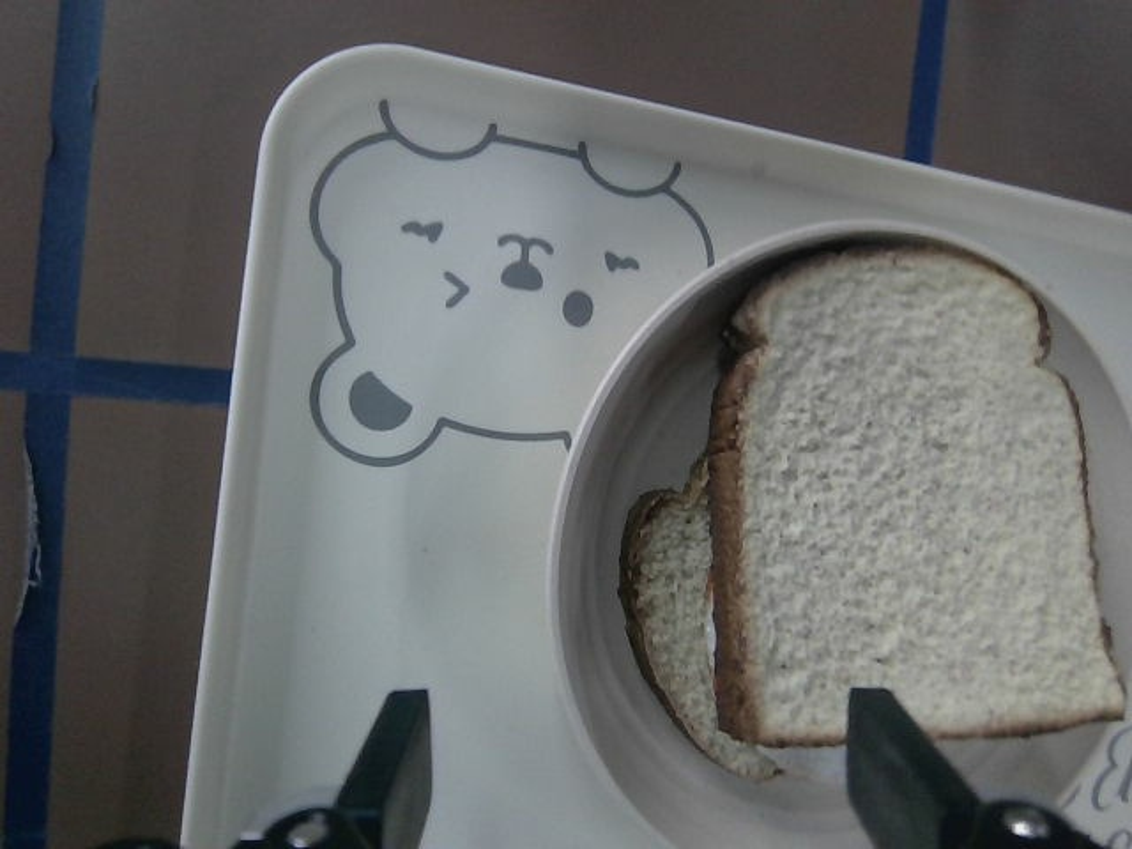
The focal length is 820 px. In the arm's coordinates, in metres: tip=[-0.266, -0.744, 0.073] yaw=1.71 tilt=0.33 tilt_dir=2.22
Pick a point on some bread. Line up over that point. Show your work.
Bread: at (902, 535)
Going straight down, the gripper lands at: (540, 641)
Error right in the image ≈ 0.090 m
Error up in the image ≈ 0.031 m
Image right, in the arm's axes = (cos(yaw), sin(yaw)) = (cos(1.71), sin(1.71)) = (-0.139, 0.990)
Image up, in the arm's axes = (-sin(yaw), cos(yaw)) = (-0.990, -0.139)
Move = error right · image right + error up · image up = 0.090 · (-0.139, 0.990) + 0.031 · (-0.990, -0.139) = (-0.043, 0.085) m
Goal = tip + move = (-0.266, -0.744) + (-0.043, 0.085) = (-0.309, -0.659) m
Length of the move = √((-0.043)² + 0.085²) = 0.095 m
Lined up already (within 0.02 m)? 0.095 ≥ 0.02, so no
